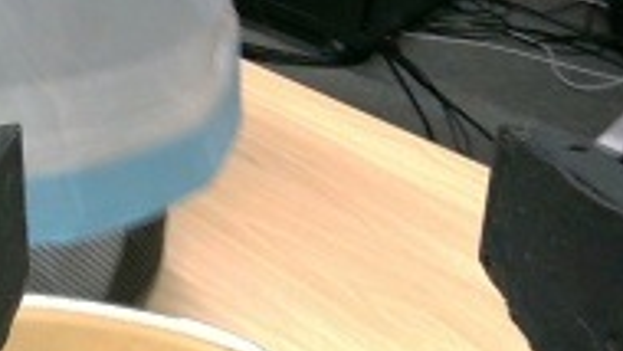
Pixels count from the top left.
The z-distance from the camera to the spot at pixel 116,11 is 7.9 inches.
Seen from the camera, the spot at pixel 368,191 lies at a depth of 19.6 inches.
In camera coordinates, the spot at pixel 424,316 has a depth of 16.4 inches.
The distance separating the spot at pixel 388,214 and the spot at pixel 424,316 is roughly 3.4 inches.
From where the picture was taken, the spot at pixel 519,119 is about 75.1 inches away.
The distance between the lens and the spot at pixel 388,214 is 19.0 inches.
